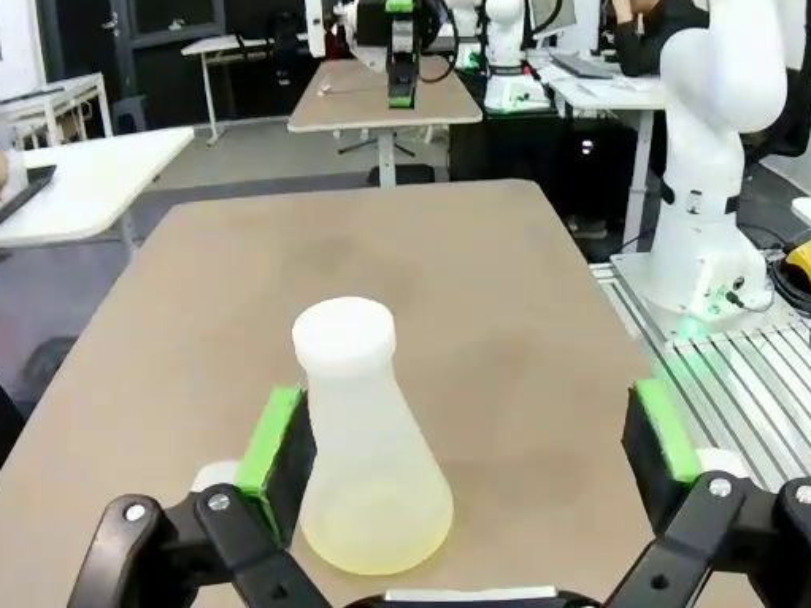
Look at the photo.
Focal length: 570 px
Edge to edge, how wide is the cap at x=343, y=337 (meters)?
around 0.050 meters
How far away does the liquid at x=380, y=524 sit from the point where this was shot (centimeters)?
around 30.6 centimeters
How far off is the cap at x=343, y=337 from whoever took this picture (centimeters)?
around 27.3 centimeters
